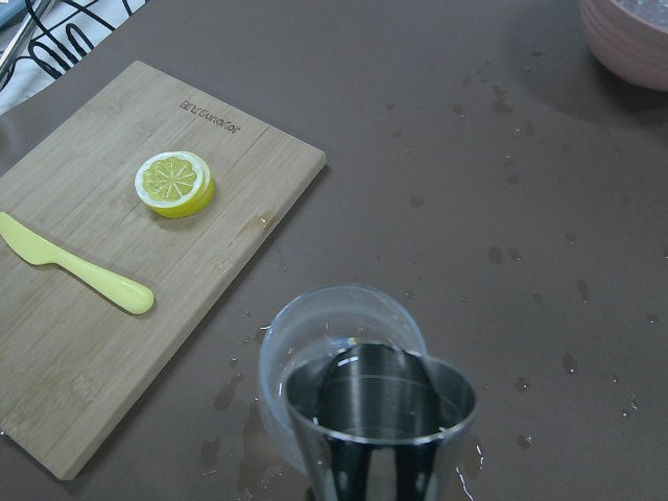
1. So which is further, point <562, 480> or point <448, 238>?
point <448, 238>
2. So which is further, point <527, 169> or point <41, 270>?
point <527, 169>
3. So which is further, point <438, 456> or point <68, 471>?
point <68, 471>
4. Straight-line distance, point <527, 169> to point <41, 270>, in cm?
43.7
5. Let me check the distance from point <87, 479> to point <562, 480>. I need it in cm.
33.1
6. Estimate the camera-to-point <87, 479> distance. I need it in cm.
33.9
